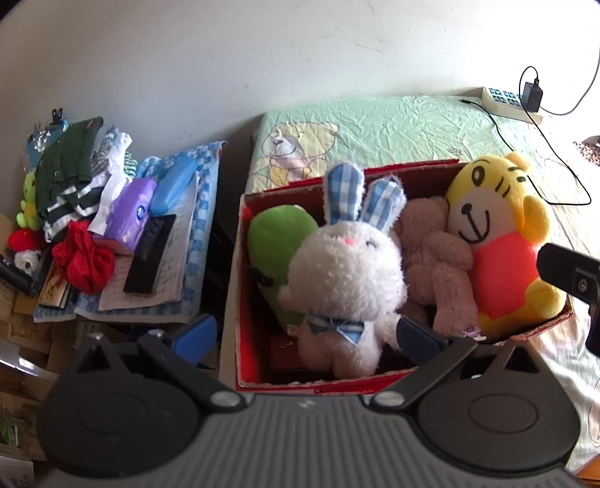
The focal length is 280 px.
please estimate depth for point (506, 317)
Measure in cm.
19.1
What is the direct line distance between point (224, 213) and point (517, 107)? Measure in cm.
93.5
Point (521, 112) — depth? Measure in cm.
45.3
